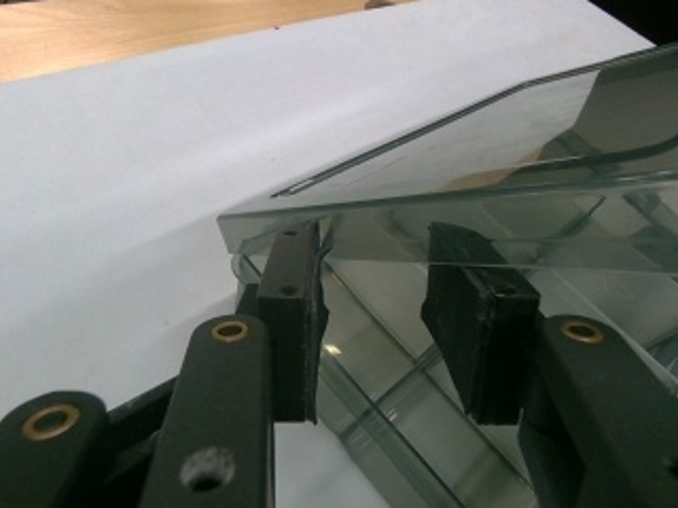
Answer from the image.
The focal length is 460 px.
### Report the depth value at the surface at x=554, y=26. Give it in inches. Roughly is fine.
roughly 17 in

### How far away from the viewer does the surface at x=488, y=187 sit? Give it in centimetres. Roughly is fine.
roughly 8 cm

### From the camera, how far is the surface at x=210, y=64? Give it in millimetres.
roughly 268 mm

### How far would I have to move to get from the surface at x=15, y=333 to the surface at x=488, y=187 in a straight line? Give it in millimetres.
roughly 160 mm

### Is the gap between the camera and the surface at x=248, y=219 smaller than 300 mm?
yes

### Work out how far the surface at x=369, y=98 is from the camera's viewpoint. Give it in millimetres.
roughly 291 mm

